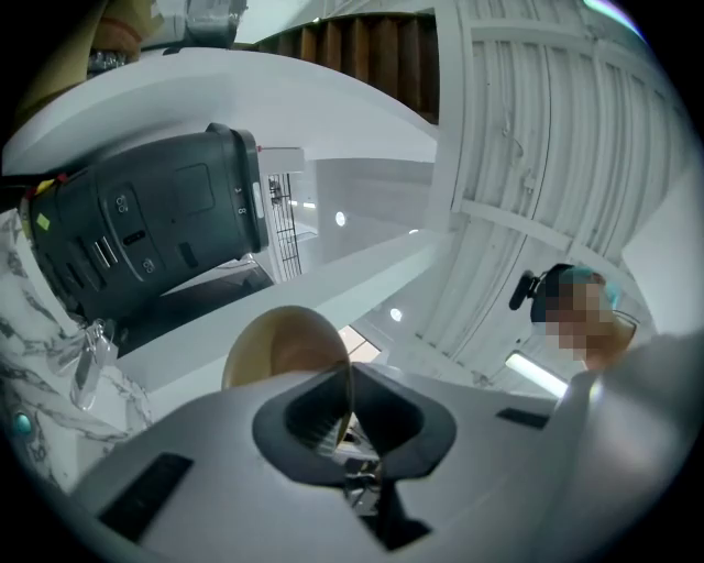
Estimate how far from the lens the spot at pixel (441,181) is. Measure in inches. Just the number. 43.4
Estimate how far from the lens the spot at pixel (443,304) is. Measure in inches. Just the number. 68.8
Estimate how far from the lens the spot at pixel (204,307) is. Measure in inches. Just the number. 25.1
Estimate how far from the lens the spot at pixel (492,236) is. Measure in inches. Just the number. 45.3
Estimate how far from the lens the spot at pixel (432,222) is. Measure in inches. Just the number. 51.1
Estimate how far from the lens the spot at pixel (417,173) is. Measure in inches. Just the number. 125.3
